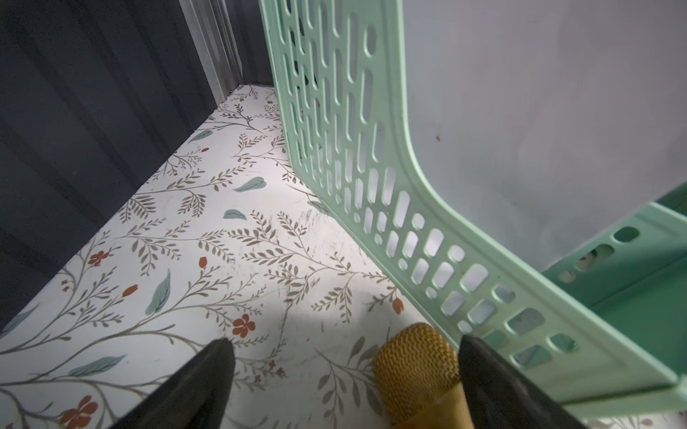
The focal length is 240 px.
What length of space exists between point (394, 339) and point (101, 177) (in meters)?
0.335

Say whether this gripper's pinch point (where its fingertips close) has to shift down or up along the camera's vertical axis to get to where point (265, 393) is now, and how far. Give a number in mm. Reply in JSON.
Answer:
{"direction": "down", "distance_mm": 48}

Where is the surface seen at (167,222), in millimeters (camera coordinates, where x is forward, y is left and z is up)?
(220, 160, -7)

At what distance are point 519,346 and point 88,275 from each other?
0.954 feet

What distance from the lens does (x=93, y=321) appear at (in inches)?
6.52

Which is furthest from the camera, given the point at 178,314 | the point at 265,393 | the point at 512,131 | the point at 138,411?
the point at 178,314

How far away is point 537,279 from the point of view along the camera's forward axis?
90 millimetres

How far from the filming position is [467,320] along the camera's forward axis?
5.28 inches

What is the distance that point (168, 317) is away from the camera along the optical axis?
16.7 cm

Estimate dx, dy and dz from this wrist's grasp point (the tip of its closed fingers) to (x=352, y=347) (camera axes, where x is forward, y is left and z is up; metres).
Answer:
(0.062, -0.006, -0.031)

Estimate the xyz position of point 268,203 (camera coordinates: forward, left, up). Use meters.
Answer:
(0.234, 0.072, 0.010)

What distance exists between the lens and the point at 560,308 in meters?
0.088

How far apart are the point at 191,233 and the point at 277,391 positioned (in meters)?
0.144

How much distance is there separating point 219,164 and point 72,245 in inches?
6.24

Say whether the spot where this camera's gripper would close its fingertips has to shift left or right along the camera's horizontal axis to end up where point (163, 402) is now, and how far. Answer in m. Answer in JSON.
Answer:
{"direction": "left", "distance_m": 0.048}

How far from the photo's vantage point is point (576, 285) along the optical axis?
15.8cm

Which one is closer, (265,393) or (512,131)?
(512,131)

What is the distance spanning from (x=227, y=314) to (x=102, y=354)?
7.6 centimetres

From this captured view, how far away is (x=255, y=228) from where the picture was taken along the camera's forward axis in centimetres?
21.5

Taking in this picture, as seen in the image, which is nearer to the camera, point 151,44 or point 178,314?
point 178,314

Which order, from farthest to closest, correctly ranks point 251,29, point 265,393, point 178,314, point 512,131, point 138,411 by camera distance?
point 251,29
point 178,314
point 265,393
point 512,131
point 138,411

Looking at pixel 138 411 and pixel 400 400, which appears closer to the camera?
pixel 138 411

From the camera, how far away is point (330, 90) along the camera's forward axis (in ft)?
0.475

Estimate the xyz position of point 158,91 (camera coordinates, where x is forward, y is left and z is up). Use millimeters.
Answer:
(319, 245, 152)

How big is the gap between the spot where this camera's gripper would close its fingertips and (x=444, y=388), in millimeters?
52

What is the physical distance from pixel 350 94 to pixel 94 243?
24.4cm

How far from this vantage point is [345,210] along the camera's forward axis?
199 millimetres
